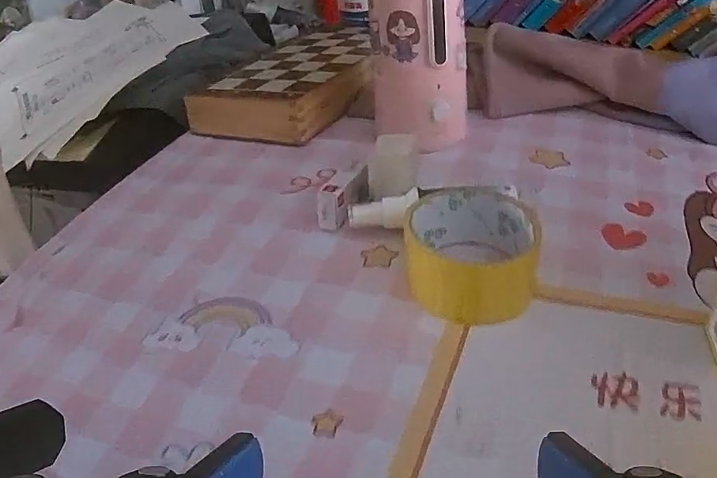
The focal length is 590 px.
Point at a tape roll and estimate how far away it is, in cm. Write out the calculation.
Position in the image: (476, 284)
Opposite edges: (406, 260), (539, 253)
Size in the image = √((539 − 406)² + (260 − 253)²) = 133 px
Real size ≈ 8.0 cm
Depth = focal length × real size ÷ size in the image = 590 × 8.0 ÷ 133 = 35.5 cm
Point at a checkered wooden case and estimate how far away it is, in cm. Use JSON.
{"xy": [300, 88], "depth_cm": 54.5}
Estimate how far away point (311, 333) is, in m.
0.35
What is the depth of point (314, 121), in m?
0.56
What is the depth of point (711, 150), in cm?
52.1
